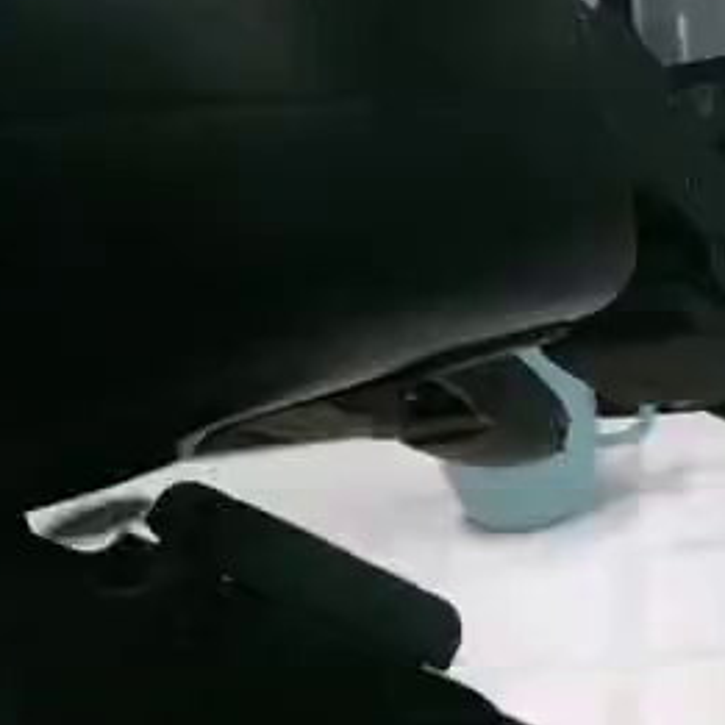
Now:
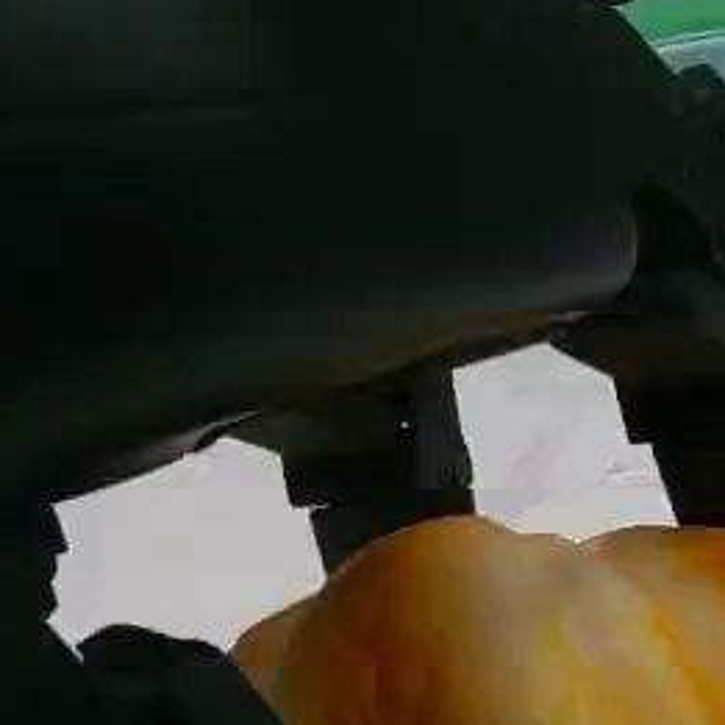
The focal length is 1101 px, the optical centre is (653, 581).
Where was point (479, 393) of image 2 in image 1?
hidden
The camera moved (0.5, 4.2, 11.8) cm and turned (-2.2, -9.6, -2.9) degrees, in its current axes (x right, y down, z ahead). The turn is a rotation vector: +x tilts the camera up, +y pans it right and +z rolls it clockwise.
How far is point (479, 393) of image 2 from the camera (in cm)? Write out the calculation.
Same point in image 1: hidden, so can't triangulate
Depth ≈ 39.6 cm
